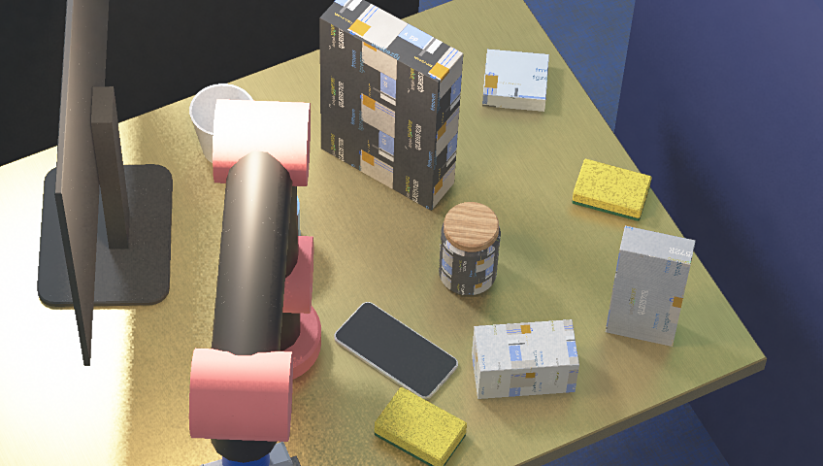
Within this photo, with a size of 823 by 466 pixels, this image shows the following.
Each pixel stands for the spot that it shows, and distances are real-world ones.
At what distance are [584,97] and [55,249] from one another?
75.1 cm

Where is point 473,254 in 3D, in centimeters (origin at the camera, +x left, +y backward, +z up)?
(-7.8, -294.7, -2.7)

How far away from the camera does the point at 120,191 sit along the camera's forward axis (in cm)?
293.7

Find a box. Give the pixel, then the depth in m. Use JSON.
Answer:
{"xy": [525, 358], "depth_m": 2.895}

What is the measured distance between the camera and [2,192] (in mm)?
3100

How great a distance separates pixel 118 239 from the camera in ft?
9.918

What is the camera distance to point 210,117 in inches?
123.52

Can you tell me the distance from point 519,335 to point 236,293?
0.541 m

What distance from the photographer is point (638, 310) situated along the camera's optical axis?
294.1 centimetres

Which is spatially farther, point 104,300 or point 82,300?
point 104,300

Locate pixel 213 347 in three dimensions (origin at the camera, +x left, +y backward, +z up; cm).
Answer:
(20.9, -247.3, -12.0)

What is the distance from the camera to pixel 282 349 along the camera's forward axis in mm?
2928

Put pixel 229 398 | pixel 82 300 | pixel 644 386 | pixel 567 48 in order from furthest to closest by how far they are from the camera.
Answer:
pixel 567 48, pixel 644 386, pixel 82 300, pixel 229 398

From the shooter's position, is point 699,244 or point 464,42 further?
point 699,244

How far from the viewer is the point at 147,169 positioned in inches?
122.64

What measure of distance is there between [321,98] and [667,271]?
52.5 centimetres

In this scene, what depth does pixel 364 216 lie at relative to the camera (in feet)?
10.149

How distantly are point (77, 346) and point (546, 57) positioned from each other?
76.4 centimetres
